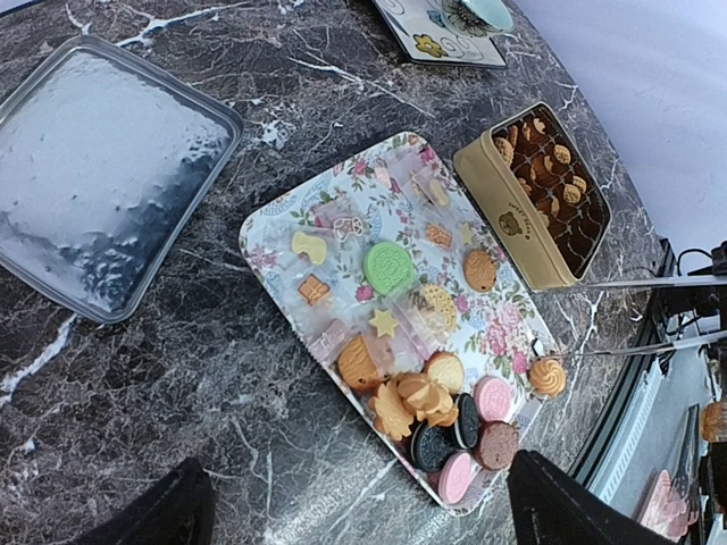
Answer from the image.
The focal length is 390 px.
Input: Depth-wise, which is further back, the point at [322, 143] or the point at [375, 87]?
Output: the point at [375, 87]
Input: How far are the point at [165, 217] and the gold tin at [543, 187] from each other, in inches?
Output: around 15 inches
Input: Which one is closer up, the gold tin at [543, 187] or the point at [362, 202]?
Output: the point at [362, 202]
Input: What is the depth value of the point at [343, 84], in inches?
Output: around 14 inches
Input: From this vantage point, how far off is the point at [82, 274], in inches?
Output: around 8 inches
